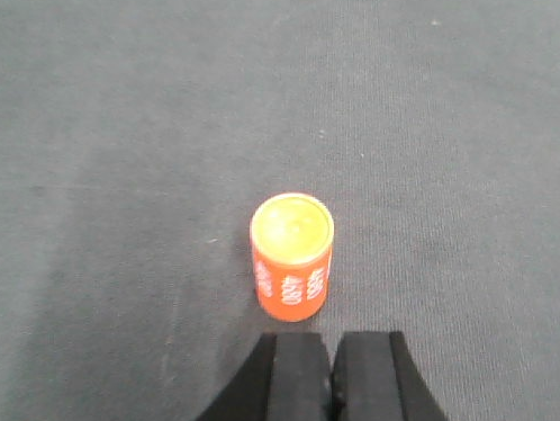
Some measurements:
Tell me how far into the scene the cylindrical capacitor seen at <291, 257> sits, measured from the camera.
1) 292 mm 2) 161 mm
1
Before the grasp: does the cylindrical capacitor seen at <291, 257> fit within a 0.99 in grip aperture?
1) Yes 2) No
2
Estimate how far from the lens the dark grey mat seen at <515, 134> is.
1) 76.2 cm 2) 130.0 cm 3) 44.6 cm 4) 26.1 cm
3
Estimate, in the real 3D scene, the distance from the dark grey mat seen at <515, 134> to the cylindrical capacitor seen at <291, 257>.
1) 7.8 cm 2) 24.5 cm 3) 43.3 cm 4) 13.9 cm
2
